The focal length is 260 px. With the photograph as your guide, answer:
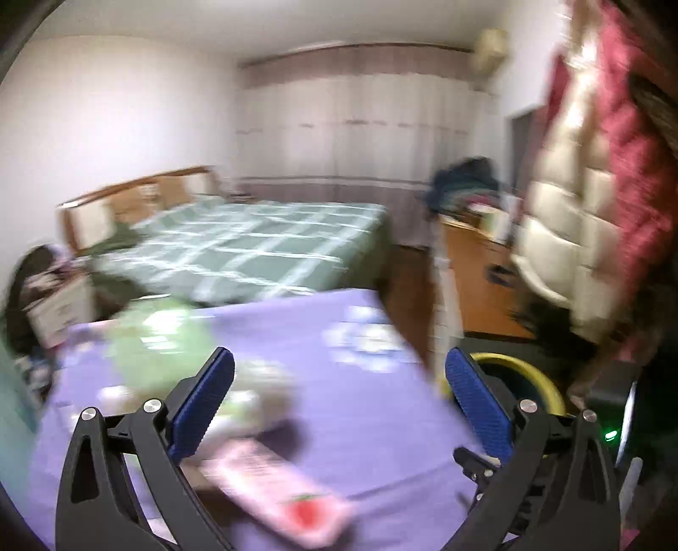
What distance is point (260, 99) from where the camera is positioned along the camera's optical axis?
2.710 meters

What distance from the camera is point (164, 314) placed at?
24.9 cm

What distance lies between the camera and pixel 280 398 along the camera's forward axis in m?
0.224

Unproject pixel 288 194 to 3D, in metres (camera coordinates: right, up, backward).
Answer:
(-0.601, 1.064, -3.123)

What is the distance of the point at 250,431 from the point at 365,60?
3342 mm

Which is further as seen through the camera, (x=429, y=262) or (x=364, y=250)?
(x=429, y=262)

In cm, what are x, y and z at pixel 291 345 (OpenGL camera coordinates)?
(-6.6, -9.8, -37.6)

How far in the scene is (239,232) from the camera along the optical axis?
4.982 ft

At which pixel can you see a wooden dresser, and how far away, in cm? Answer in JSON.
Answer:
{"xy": [479, 271], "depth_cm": 102.0}

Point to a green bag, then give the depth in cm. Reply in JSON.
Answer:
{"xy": [157, 343], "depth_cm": 22.1}

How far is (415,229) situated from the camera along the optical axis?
2799 mm

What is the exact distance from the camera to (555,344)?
417 millimetres

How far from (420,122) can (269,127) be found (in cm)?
185.3

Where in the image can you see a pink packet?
[276, 500]

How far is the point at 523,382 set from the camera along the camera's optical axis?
0.358 metres

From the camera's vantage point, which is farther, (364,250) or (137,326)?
(364,250)

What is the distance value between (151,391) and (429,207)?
2364 millimetres

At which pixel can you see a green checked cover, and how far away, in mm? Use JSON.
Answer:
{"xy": [254, 246], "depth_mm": 1264}

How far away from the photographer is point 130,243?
4.521 feet

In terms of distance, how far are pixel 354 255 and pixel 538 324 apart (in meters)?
0.896

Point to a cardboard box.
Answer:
[59,310]
